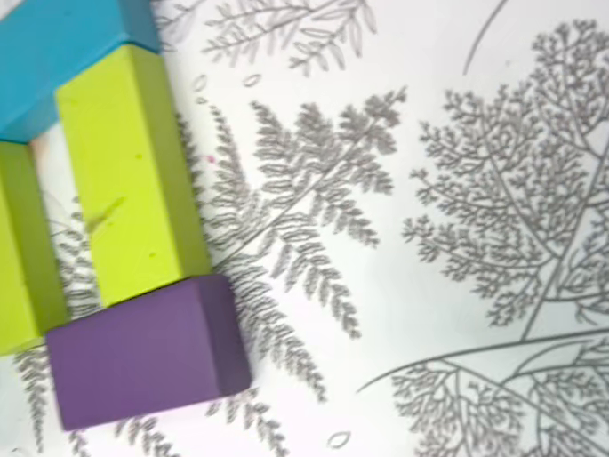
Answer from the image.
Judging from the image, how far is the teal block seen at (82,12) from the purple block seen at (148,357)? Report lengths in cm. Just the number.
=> 8.9
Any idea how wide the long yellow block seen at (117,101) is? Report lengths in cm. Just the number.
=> 3.2
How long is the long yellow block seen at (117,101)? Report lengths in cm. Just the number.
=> 5.9
